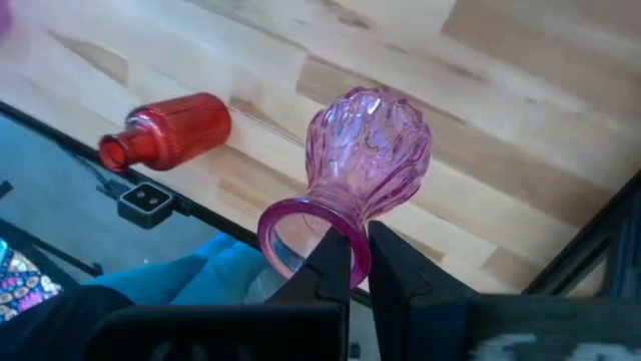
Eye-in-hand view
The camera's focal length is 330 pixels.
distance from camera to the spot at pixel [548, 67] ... 26.1 centimetres
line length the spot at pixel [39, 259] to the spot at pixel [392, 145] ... 241.3 centimetres
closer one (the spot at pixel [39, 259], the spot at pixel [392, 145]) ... the spot at pixel [392, 145]
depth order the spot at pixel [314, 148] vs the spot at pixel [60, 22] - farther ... the spot at pixel [60, 22]
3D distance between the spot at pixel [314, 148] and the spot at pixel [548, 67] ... 23.4 centimetres
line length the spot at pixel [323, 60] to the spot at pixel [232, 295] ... 62.4 centimetres
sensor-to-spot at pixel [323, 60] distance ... 30.6 centimetres
